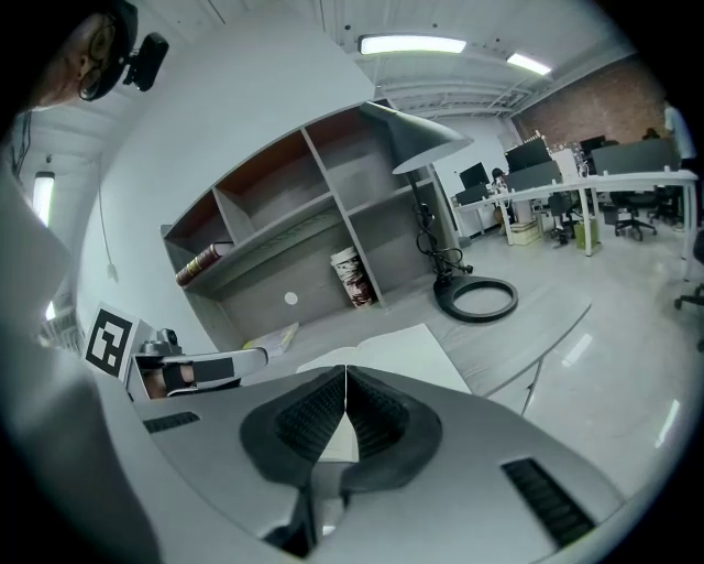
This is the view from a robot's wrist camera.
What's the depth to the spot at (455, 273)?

41.2 centimetres

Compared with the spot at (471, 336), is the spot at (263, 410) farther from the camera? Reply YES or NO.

NO

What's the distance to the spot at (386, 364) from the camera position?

25.9 centimetres

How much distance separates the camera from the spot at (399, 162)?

21.6 centimetres

